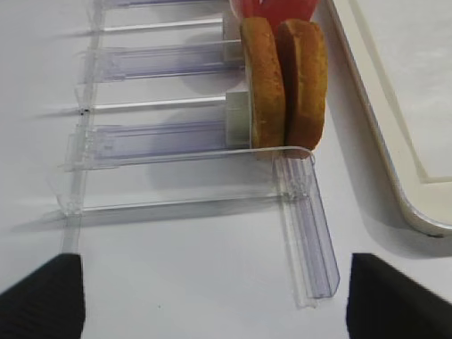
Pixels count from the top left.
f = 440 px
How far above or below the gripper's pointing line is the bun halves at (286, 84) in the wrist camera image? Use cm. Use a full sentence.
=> In the gripper frame, the vertical correction needed to align with the bun halves at (286, 84) is 2.7 cm up.
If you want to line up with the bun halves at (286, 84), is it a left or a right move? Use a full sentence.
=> With respect to the fingers, the bun halves at (286, 84) is located on the right.
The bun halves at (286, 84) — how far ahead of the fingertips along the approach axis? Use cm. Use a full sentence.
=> The axial distance from the jaws to the bun halves at (286, 84) is 18.2 cm.
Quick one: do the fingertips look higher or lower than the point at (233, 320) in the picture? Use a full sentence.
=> In the picture, the fingertips appear higher than the point at (233, 320).
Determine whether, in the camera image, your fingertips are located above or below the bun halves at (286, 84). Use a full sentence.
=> The fingertips appear below the bun halves at (286, 84) in the camera image.
